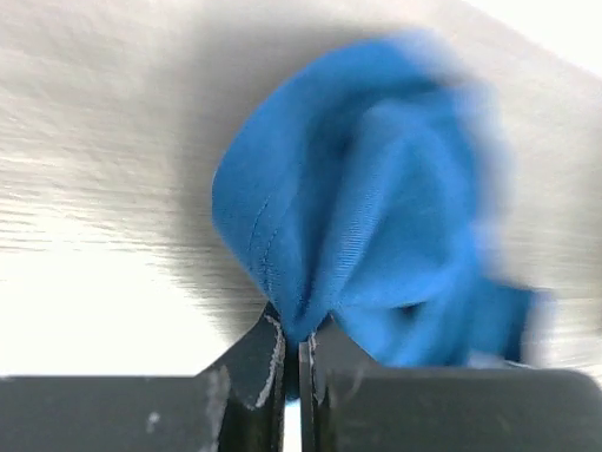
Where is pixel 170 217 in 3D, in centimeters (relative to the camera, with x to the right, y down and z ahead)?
(-6.9, -0.4, 24.4)

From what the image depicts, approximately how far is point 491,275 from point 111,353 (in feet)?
0.903

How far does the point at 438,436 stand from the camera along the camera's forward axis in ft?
0.100

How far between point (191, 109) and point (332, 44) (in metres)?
0.094

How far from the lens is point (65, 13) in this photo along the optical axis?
20.5 cm

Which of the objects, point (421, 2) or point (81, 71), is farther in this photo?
point (421, 2)

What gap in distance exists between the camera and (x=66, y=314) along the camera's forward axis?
22.8cm

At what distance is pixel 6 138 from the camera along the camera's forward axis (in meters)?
0.203

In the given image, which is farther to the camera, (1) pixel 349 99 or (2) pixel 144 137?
(1) pixel 349 99

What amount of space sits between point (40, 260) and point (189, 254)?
0.233ft

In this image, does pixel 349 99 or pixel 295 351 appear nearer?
pixel 295 351

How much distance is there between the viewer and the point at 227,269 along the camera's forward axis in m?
0.266

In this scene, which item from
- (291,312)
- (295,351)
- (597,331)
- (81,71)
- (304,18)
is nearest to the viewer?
(295,351)

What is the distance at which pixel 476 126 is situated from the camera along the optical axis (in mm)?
339

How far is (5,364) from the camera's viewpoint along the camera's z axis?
0.218m

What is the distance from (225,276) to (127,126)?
9.6cm

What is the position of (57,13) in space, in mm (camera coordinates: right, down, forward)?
(-106, -92, 203)

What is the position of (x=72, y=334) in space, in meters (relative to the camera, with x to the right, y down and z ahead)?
(-0.115, 0.054, 0.230)

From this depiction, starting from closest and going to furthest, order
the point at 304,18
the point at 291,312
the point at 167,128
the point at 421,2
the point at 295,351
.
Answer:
the point at 295,351 < the point at 291,312 < the point at 167,128 < the point at 304,18 < the point at 421,2

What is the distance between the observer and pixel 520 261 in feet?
1.325

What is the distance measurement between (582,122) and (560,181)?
56mm

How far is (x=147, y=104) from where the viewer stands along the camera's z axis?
0.228m
